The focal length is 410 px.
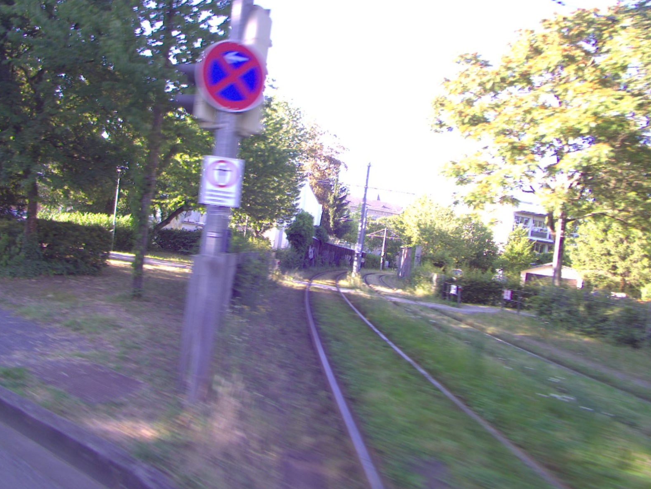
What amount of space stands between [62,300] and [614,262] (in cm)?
4375

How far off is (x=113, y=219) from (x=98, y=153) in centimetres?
1724

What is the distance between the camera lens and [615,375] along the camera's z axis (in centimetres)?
748

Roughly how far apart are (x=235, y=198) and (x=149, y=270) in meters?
12.4

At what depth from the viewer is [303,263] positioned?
32049 millimetres

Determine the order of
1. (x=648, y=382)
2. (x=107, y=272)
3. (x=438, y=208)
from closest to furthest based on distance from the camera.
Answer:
(x=648, y=382)
(x=107, y=272)
(x=438, y=208)

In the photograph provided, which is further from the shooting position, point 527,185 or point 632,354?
point 527,185

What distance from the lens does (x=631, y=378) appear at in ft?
24.4

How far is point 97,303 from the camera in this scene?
684 cm

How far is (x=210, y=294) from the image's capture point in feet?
11.3

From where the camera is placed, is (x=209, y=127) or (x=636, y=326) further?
(x=636, y=326)

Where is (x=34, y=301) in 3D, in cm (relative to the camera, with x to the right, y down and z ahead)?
(-482, 89, 652)

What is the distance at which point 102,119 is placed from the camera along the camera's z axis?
945cm

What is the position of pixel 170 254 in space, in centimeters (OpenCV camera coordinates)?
(-1036, 62, 2692)

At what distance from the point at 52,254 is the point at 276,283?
284 inches

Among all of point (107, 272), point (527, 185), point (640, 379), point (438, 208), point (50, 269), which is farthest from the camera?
point (438, 208)

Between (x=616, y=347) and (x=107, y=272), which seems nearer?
(x=616, y=347)

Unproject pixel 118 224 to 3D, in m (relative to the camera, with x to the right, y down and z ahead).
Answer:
(-12.77, -1.18, 24.68)

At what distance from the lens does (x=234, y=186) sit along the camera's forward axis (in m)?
3.52

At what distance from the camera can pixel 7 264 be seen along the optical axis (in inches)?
332

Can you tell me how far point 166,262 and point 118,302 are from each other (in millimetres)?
13245

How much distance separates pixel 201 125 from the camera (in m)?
3.61

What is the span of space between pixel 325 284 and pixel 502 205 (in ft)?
31.4
